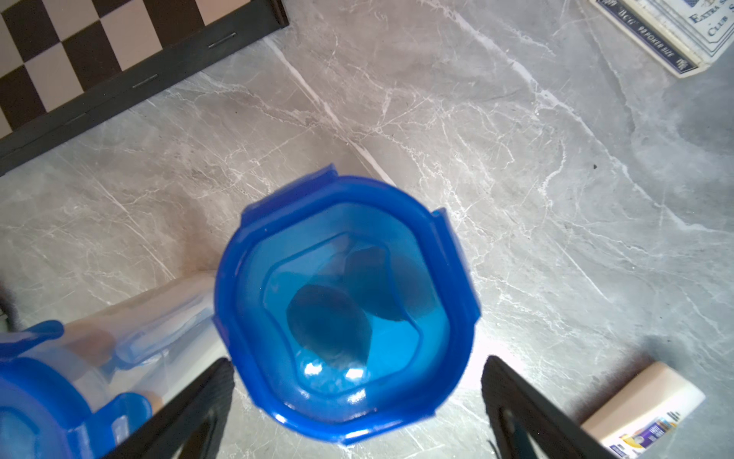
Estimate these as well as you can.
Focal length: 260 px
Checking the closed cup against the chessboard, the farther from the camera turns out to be the chessboard.
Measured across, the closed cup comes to 8.3 centimetres.
